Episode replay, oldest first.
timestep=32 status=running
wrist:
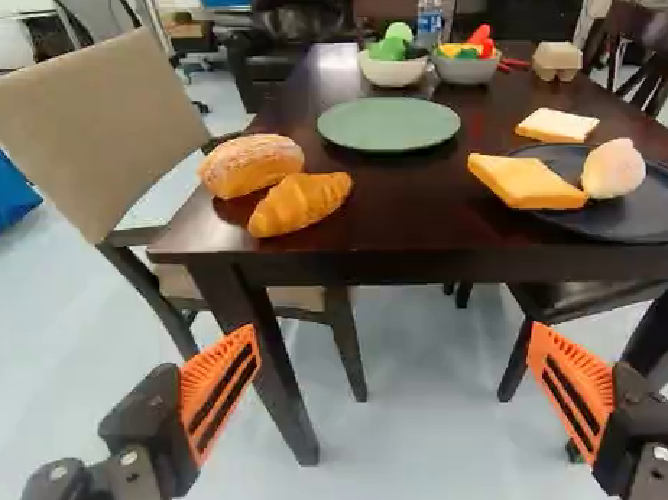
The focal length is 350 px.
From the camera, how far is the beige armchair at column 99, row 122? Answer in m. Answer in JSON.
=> {"result_m": 0.741}
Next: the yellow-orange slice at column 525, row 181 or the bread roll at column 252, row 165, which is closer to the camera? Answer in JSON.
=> {"result": "yellow-orange slice"}
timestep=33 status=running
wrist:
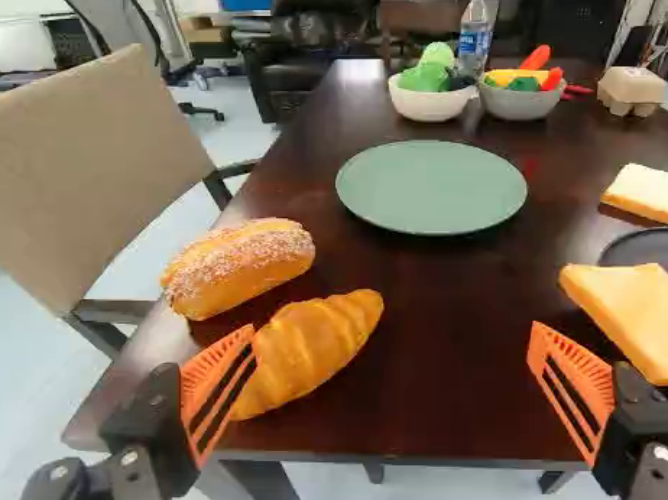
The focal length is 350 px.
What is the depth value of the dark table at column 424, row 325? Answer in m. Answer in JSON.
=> {"result_m": 0.291}
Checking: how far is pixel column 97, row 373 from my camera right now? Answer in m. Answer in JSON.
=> {"result_m": 1.217}
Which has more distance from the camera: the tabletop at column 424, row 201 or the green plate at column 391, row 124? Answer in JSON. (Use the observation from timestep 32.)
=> {"result": "green plate"}
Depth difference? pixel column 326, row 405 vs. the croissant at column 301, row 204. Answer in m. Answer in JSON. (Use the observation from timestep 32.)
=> {"result_m": 0.582}
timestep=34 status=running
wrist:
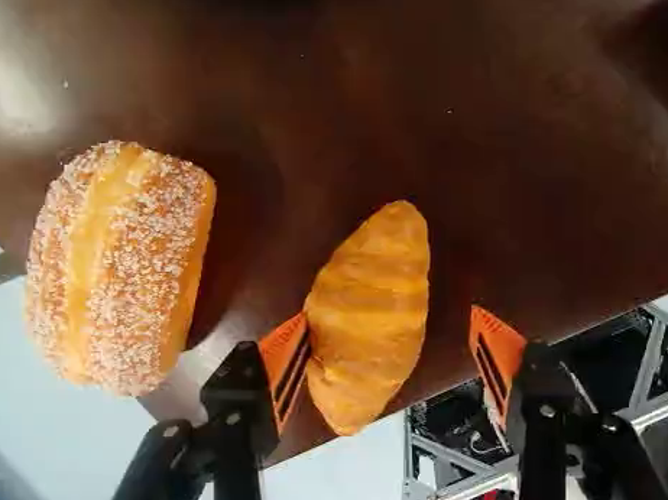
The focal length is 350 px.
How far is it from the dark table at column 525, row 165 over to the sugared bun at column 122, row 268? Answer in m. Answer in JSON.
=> {"result_m": 0.191}
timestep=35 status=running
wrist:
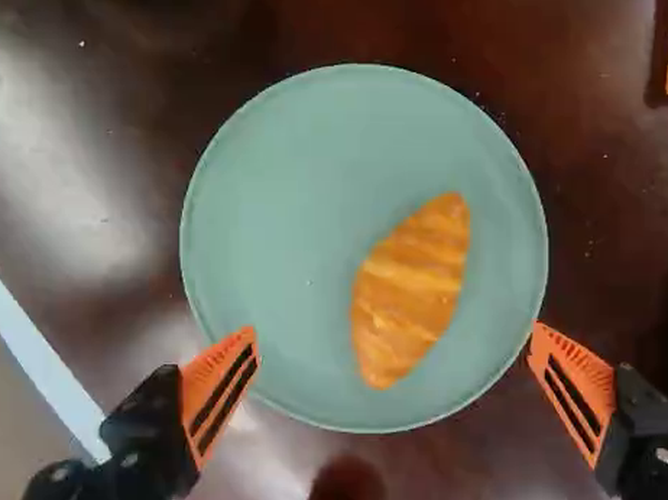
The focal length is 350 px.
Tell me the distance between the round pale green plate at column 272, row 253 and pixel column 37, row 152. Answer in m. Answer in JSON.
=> {"result_m": 0.204}
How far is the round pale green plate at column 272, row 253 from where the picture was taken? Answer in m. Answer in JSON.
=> {"result_m": 0.259}
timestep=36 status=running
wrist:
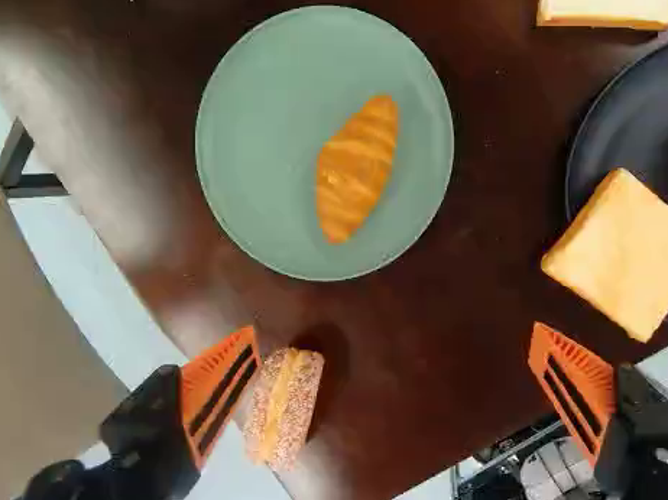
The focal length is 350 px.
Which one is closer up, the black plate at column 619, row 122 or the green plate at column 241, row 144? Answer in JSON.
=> {"result": "black plate"}
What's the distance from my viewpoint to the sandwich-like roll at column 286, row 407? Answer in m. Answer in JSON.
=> {"result_m": 0.334}
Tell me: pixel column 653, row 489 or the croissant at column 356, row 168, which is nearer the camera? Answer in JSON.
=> {"result": "pixel column 653, row 489"}
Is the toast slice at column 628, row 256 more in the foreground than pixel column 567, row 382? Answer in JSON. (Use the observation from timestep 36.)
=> {"result": false}
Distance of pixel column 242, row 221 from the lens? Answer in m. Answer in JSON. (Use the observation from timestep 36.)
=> {"result_m": 0.373}
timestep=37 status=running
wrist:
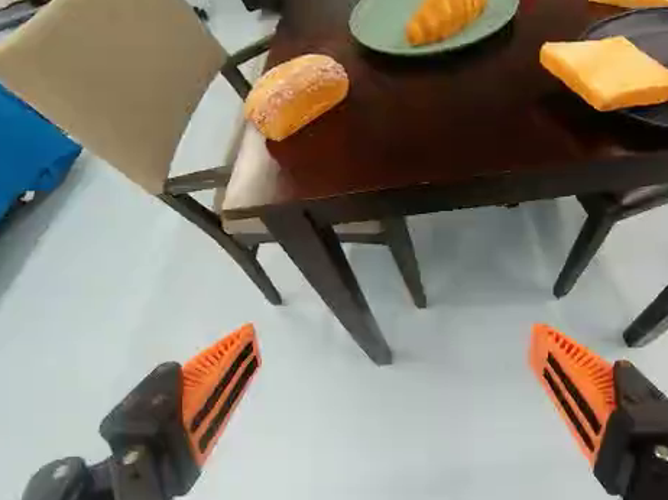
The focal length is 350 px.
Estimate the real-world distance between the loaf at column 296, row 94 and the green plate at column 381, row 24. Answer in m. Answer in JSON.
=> {"result_m": 0.233}
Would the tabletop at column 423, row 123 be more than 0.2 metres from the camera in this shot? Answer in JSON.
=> {"result": true}
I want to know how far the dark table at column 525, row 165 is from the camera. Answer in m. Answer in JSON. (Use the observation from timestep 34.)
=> {"result_m": 0.165}
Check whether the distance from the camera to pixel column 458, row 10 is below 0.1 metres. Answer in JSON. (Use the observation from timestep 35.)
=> {"result": false}
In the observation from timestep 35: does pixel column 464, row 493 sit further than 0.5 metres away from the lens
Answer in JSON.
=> {"result": false}
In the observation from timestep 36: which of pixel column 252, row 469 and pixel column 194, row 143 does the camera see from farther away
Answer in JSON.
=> {"result": "pixel column 252, row 469"}
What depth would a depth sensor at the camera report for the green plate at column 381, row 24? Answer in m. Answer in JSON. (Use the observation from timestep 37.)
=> {"result_m": 0.542}
